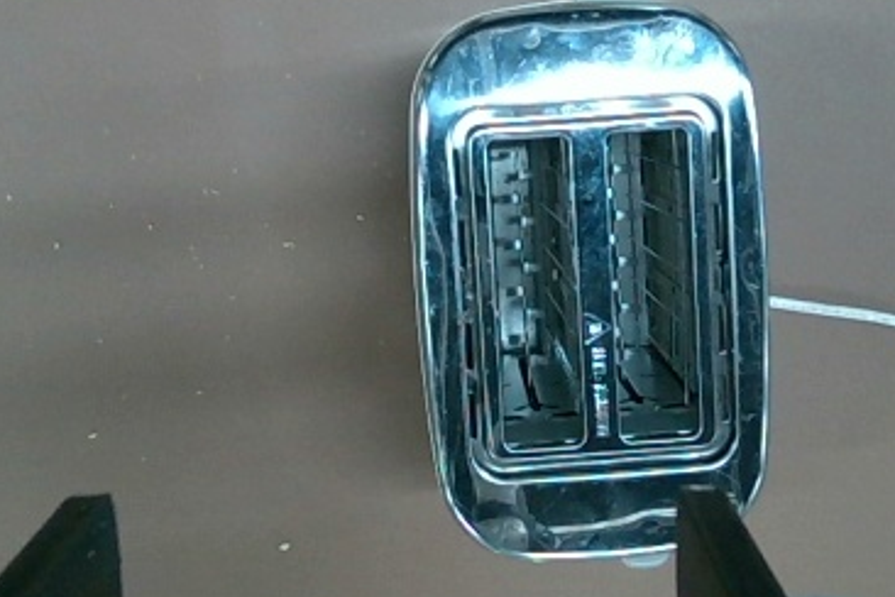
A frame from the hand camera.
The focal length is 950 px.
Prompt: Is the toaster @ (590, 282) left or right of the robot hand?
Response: right

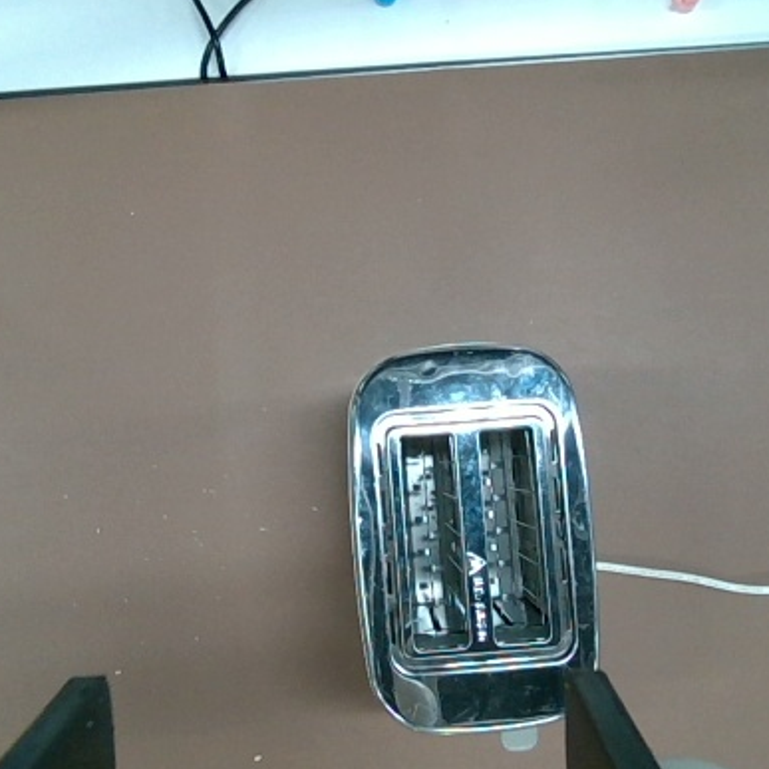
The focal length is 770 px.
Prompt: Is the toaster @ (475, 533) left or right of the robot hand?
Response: right

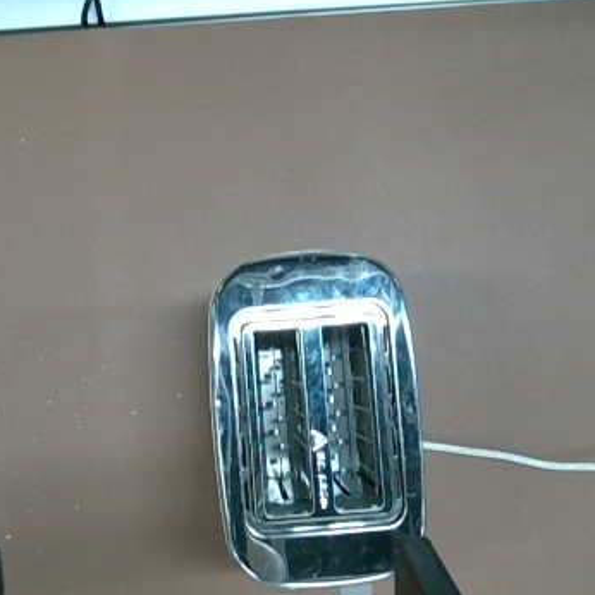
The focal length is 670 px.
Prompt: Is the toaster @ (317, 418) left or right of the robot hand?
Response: right

